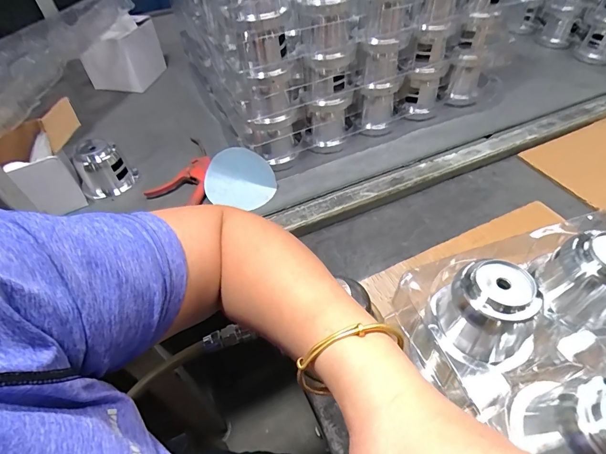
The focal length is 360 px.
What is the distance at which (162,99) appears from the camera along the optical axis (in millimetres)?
813

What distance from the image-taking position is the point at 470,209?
575mm

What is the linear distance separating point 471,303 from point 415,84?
19.17 inches

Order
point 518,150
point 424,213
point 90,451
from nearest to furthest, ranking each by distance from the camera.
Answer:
point 90,451, point 424,213, point 518,150

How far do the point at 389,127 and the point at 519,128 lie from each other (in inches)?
9.67

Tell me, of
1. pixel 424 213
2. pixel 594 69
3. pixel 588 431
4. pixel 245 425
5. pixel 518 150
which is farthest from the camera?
pixel 245 425

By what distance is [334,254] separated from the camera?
51.4 cm

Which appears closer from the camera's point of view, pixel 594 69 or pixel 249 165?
pixel 249 165

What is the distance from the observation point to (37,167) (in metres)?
0.548

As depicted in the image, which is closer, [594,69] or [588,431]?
[588,431]

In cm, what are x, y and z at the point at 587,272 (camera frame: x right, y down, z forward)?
(25.0, 4.0, 31.5)

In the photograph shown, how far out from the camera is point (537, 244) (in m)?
0.375

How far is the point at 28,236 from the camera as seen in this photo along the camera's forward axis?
17.0cm

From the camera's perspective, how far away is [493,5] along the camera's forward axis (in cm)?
63.0

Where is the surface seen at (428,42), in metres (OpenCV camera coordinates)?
(0.222, -0.326, 0.634)

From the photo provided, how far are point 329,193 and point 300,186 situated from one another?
49 millimetres

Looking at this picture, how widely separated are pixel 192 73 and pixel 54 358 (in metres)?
0.792

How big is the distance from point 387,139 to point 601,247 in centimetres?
42.6

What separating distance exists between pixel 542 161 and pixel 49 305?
0.737 metres

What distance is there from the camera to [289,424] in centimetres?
107.7

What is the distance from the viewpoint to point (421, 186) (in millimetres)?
594

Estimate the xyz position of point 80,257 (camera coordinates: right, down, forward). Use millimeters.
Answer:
(-114, 16, 184)
